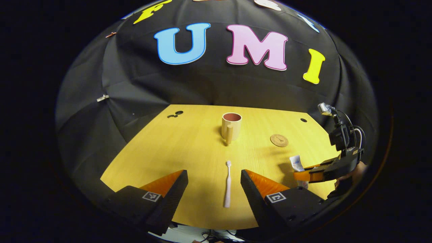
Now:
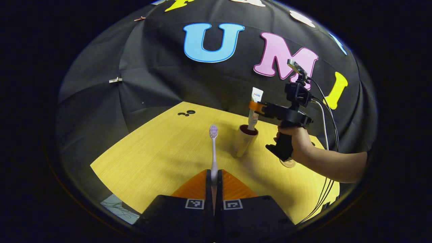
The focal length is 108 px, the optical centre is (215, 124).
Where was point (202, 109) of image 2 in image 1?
[189, 107]
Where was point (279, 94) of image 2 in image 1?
[256, 78]
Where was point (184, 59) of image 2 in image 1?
[161, 65]
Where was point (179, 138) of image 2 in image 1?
[172, 138]
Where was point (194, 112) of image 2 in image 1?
[182, 112]
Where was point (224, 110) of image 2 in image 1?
[210, 104]
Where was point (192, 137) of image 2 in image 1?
[184, 135]
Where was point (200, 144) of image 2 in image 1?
[192, 140]
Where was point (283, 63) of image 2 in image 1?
[254, 50]
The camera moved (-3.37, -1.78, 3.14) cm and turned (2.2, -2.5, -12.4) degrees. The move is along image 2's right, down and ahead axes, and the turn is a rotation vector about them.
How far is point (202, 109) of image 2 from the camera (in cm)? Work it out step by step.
In image 1: (189, 107)
Lens distortion: small
With the camera's turn undone = (189, 107) rotated by (-2.2, 2.5, 12.4) degrees = (198, 107)
Parallax in x = 198 - 202 = -4 px, too small to triangulate
Depth by eye ≈ 71.2 cm
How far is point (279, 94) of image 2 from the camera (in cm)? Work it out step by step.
In image 1: (256, 78)
Lens distortion: too large to triangulate
Depth by eye ≈ 51.7 cm
